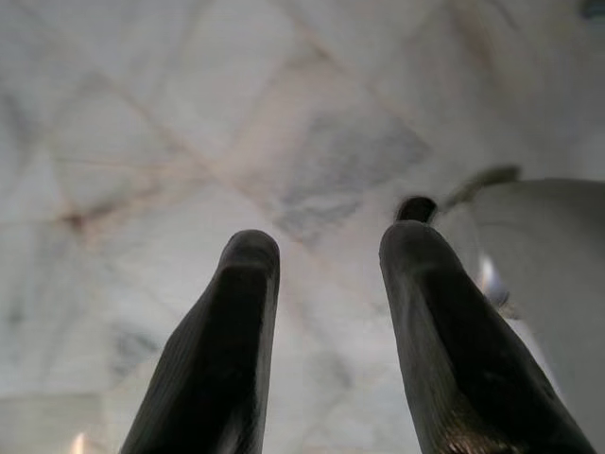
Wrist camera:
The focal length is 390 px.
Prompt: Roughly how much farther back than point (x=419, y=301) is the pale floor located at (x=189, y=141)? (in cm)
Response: 54.8 centimetres.

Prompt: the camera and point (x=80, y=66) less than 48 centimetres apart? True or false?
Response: False.

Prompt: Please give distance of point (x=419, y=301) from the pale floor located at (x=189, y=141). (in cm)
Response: 60.5 centimetres.

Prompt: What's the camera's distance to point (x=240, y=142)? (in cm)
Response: 60.6 centimetres.

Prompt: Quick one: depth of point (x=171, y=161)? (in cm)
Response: 62.7 centimetres.

